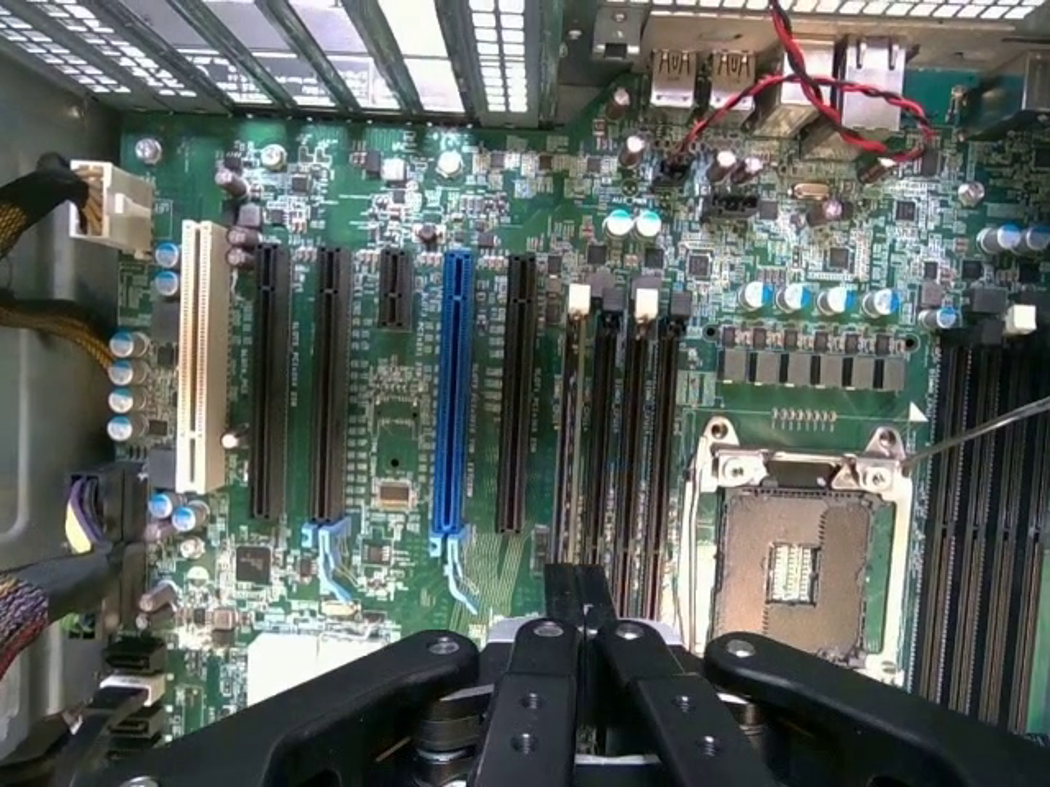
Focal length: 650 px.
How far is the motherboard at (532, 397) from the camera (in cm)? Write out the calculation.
Actual size ≈ 27.4 cm
Edges: (110, 427), (939, 369)
Size in the image = √((939 - 110)² + (427 - 369)²) = 831 px
Distance from the camera = focal length · actual size / size in the image = 650 · 27.4 / 831 = 21.4 cm
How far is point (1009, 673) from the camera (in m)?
0.216
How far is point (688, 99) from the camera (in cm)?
19.3
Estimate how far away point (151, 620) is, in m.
0.215
